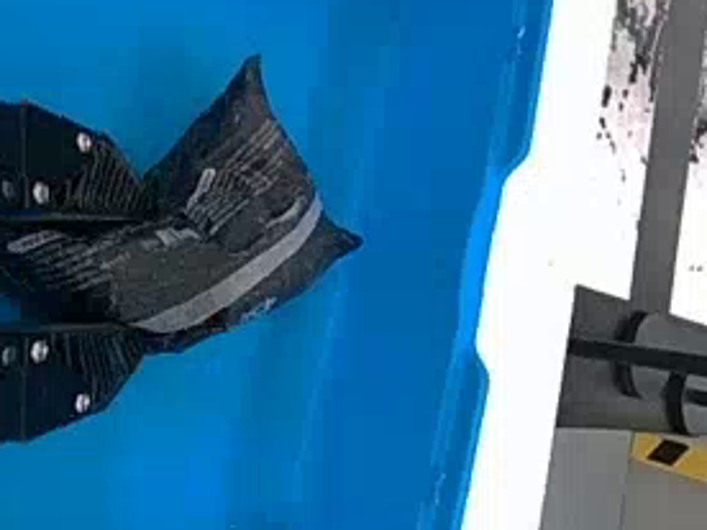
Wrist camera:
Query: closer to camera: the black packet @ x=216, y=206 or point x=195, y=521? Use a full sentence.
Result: Of the black packet @ x=216, y=206 and point x=195, y=521, the lower depth value goes to the black packet @ x=216, y=206.
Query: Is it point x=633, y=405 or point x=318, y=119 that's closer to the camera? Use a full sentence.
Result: From the camera's viewpoint, the closer of point x=633, y=405 and point x=318, y=119 is point x=318, y=119.
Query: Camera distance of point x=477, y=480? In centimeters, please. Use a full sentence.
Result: From the lens, point x=477, y=480 is about 33.5 cm away.
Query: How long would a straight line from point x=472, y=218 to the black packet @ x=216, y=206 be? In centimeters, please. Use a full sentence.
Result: A straight line from point x=472, y=218 to the black packet @ x=216, y=206 would be 10.5 cm long.
